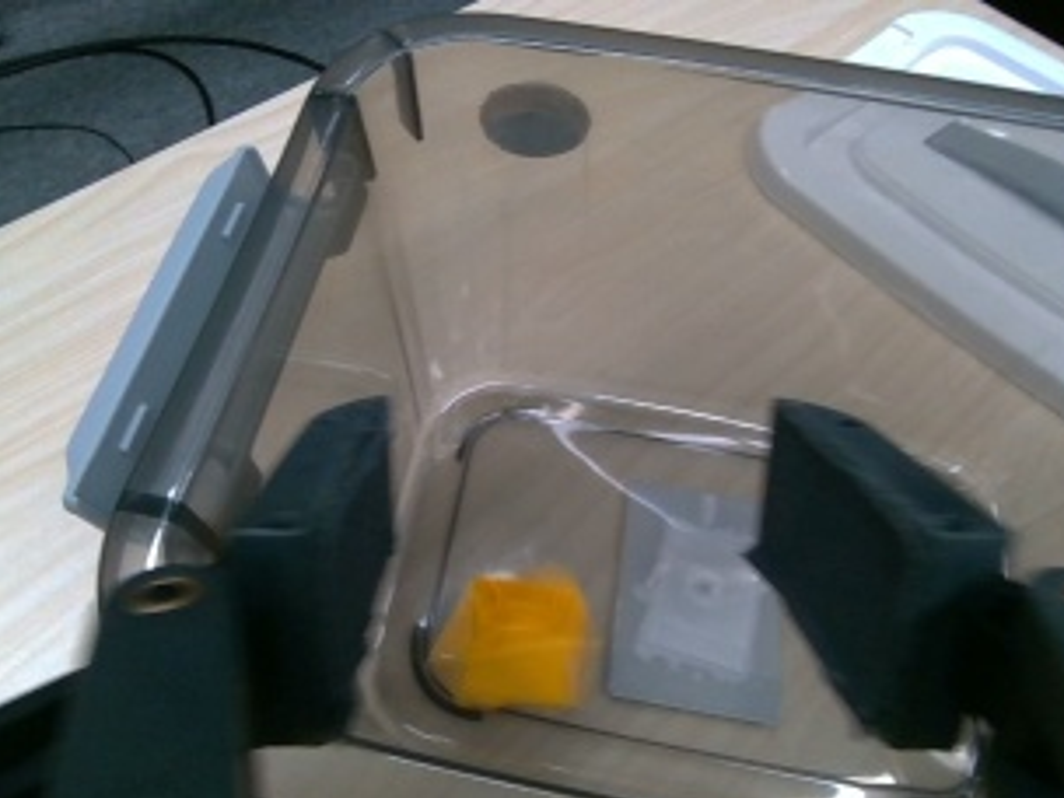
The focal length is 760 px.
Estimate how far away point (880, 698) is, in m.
0.075
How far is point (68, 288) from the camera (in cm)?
29.1
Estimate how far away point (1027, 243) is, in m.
0.187
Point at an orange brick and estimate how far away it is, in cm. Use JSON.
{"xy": [526, 638], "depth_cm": 21.9}
